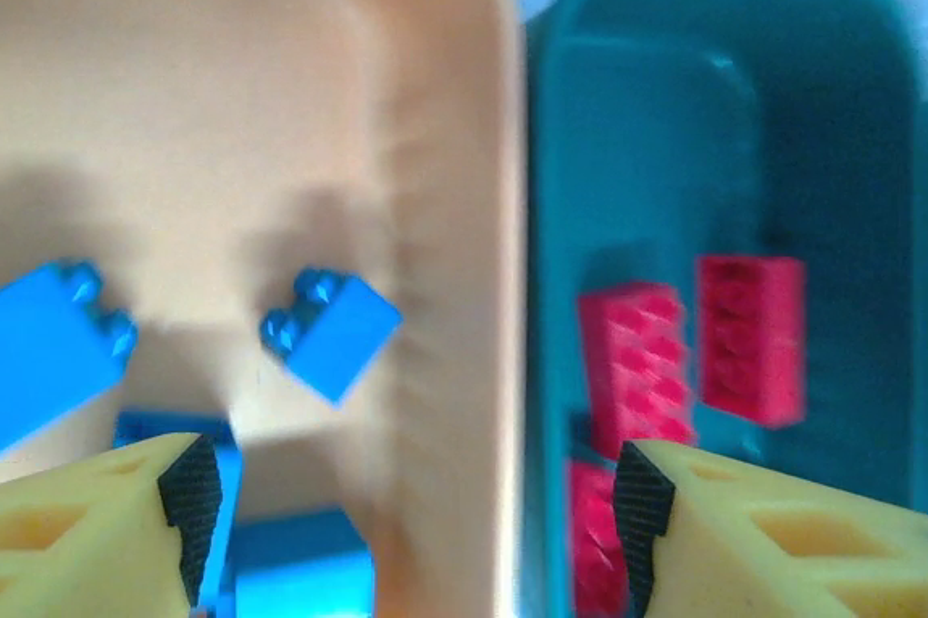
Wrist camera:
The arm's lateral step to align the jaws with the teal bin located at column 843, row 134 is 16 cm right.
The range from the camera to the teal bin located at column 843, row 134 is 24 cm.
